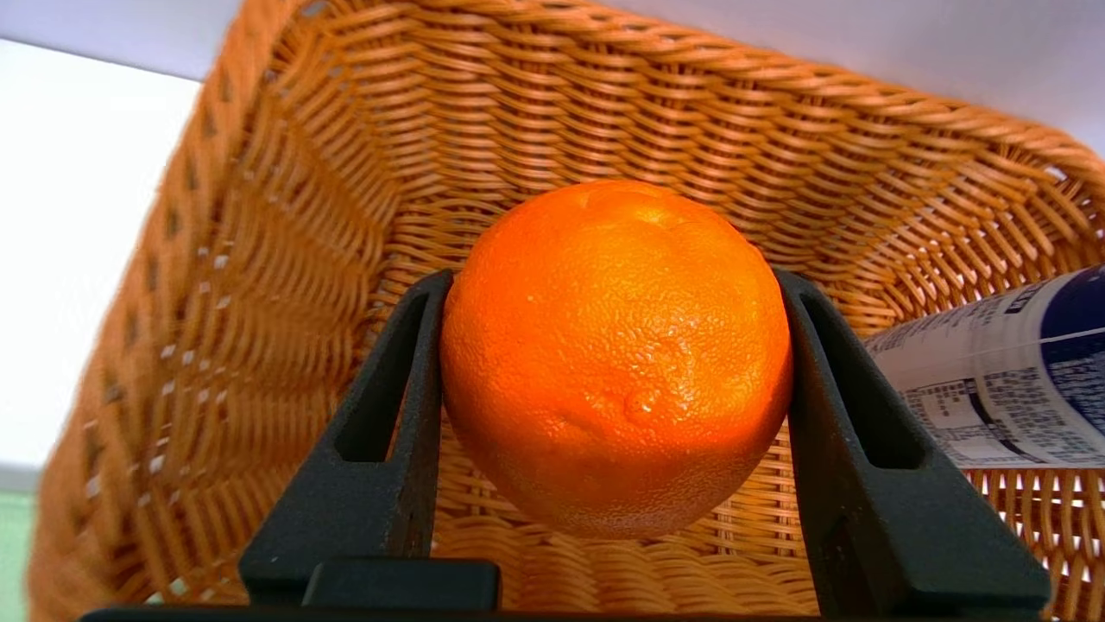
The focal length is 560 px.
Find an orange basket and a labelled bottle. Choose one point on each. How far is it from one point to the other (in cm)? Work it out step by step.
Orange basket: pixel (258, 284), depth ≈ 15.3 cm
Labelled bottle: pixel (1001, 362), depth ≈ 13.9 cm
Gap in the image plane ≈ 19.4 cm
Depth gap = 15.3 − 13.9 = 1.4 cm
Straight-line distance = √(gap in the image plane² + depth gap²) = √(19.4² + 1.4²) = 19.5 cm
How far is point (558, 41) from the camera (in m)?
0.175
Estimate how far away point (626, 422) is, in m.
0.087
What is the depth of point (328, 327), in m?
0.187
